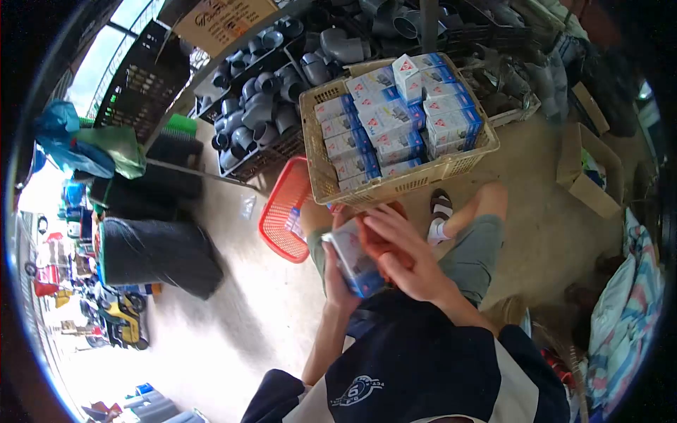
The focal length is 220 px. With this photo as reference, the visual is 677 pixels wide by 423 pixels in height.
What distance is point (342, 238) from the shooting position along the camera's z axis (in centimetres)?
34.1

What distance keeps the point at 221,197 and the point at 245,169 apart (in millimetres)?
446

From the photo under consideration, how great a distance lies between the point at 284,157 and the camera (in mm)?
1033

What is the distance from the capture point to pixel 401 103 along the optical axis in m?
0.507

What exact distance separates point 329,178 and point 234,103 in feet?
2.753

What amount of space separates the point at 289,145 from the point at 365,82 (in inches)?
21.03

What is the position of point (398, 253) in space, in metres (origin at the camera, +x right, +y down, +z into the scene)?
(0.071, 0.048, 0.270)

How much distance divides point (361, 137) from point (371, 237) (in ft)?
1.438

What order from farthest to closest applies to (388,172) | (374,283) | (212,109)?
(212,109) > (388,172) > (374,283)

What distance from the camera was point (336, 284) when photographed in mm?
347

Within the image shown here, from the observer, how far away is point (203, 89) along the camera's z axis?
0.539 metres

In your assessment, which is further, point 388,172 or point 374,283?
point 388,172

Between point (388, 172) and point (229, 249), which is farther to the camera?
point (229, 249)

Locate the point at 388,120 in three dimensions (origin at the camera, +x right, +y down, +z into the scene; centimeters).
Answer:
(11.9, -24.7, 51.3)

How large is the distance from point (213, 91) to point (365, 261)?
0.725 meters

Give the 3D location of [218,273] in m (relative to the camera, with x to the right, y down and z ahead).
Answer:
(-0.905, 0.421, 1.357)

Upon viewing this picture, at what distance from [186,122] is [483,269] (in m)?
2.006

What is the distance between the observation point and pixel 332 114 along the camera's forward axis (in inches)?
24.75

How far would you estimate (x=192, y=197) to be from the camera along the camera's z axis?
1415mm

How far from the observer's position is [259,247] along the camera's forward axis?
1.252 m

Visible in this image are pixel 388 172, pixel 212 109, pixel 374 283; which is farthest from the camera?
pixel 212 109

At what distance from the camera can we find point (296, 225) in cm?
113.5
